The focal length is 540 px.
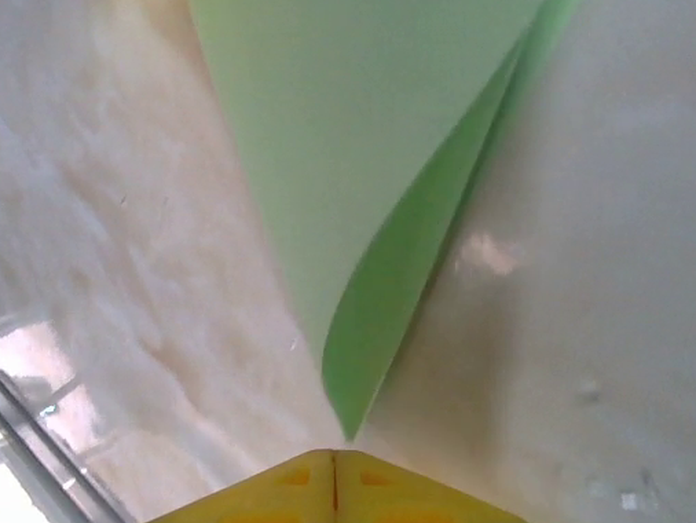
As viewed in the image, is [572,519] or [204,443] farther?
[204,443]

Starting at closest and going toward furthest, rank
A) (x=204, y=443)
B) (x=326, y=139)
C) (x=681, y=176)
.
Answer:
(x=681, y=176), (x=326, y=139), (x=204, y=443)

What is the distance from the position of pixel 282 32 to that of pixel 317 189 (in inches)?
0.89

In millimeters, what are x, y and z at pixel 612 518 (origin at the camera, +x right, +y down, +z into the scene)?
(33, 32, 68)

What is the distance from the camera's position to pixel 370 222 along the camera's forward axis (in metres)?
0.077

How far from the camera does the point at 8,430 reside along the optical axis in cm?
26.1

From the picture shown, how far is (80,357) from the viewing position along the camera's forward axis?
0.165 metres

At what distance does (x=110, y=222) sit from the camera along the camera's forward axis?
12.6 cm

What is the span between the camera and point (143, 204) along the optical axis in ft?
0.373

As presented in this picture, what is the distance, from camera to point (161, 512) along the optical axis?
163 mm

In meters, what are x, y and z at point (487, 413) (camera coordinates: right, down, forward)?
(0.019, 0.021, 0.075)

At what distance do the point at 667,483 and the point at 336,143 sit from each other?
0.059 meters

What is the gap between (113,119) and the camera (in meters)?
0.111

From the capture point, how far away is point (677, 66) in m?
0.050

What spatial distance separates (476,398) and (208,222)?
5.8 centimetres

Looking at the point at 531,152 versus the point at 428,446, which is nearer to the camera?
the point at 531,152

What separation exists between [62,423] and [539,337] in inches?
7.55

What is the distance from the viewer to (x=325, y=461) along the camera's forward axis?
83 millimetres

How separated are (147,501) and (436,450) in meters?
0.122

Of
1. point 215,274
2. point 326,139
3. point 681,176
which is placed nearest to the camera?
point 681,176

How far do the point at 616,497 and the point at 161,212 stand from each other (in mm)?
93

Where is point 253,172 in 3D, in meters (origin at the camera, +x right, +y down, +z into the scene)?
(-0.016, -0.015, 0.090)

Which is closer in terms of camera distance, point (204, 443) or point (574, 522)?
point (574, 522)
